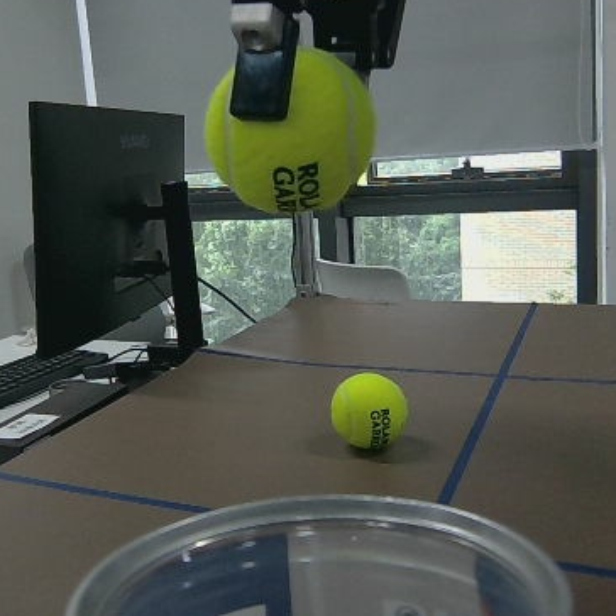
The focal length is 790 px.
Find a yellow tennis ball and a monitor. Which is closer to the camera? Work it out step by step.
Yellow tennis ball: at (298, 163), depth ≈ 28.5 cm
Monitor: at (114, 251), depth ≈ 113.2 cm
Comparison: 28.5 < 113.2
Answer: yellow tennis ball
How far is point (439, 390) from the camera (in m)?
0.865
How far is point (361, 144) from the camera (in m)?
0.292
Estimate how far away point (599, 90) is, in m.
2.284
